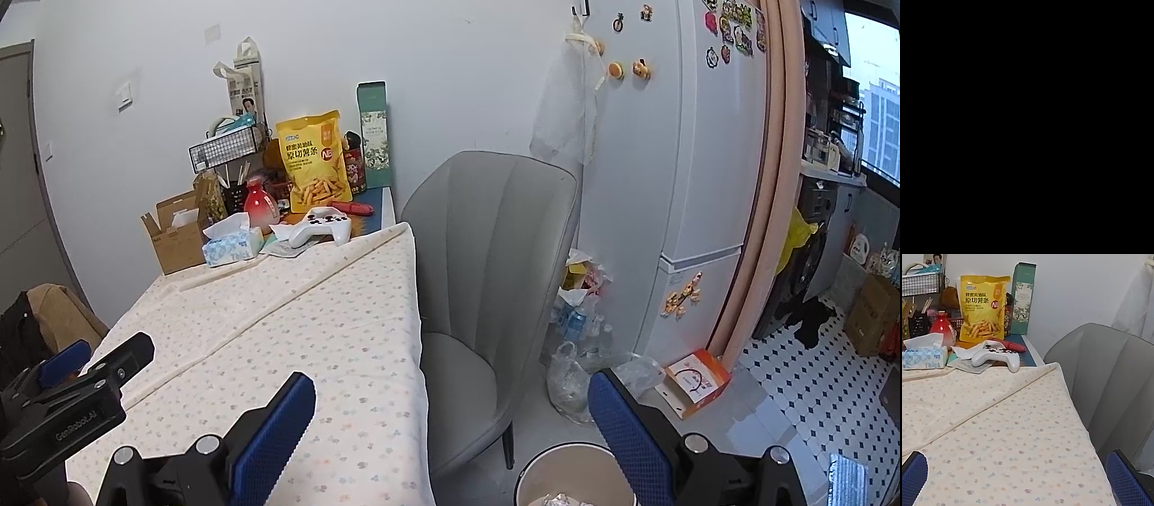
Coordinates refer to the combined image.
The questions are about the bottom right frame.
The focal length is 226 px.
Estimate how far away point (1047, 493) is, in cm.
32.6
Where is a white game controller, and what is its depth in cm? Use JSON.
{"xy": [996, 357], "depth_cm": 70.4}
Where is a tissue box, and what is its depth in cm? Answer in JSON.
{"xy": [925, 359], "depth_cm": 63.9}
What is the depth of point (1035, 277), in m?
1.02
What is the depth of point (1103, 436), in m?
0.73
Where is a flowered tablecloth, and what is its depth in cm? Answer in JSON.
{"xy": [979, 448], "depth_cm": 40.2}
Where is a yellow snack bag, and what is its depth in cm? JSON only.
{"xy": [983, 309], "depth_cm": 86.7}
